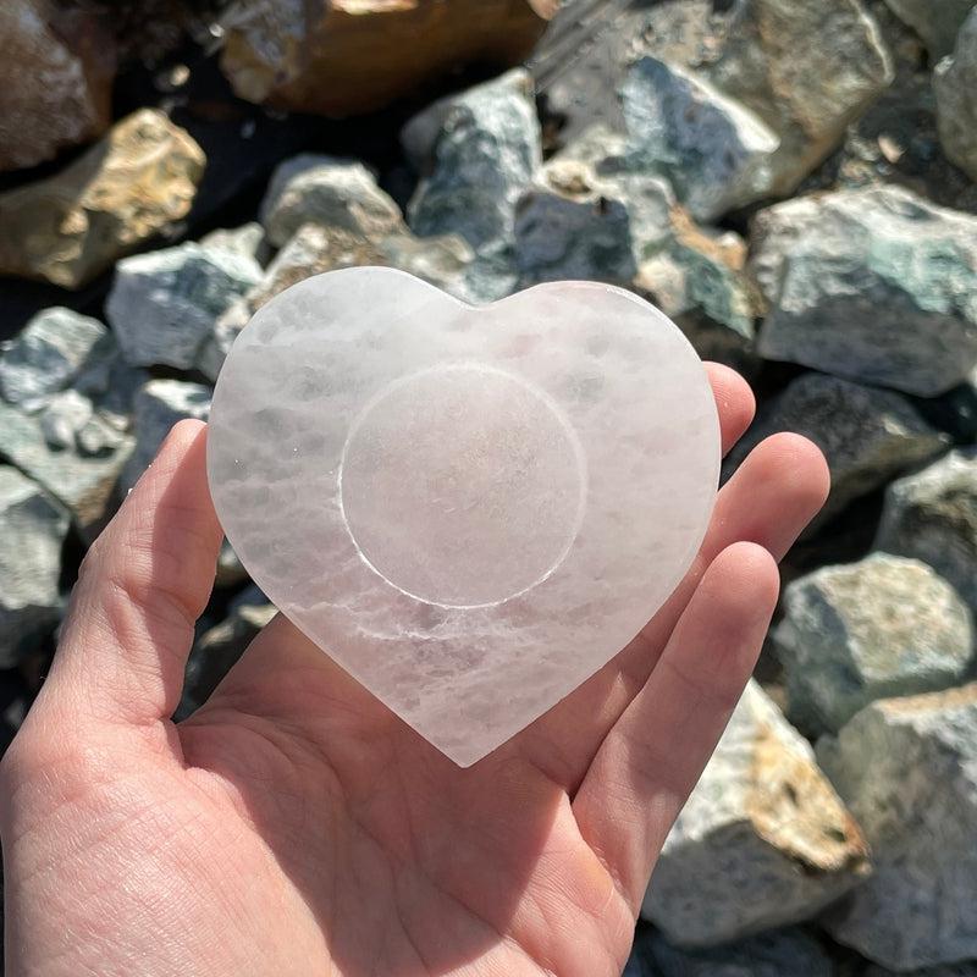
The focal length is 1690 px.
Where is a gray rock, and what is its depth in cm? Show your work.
Pixel: (754, 838)
Edge pixels: (702, 945), (800, 735)
Size in the image = √((800 − 702)² + (945 − 735)²) = 232 px
Physical size ≈ 5.5 cm
Distance from the camera = focal length × physical size / size in the image = 1690 × 5.5 / 232 = 40.1 cm
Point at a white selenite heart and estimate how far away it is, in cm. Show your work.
Pixel: (464, 484)
Edge pixels: (211, 436), (702, 531)
Size in the image = √((702 − 211)² + (531 − 436)²) = 500 px
Physical size ≈ 10.4 cm
Distance from the camera = focal length × physical size / size in the image = 1690 × 10.4 / 500 = 35.2 cm
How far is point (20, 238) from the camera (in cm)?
53.2
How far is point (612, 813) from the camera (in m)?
0.360
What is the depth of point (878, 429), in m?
0.455
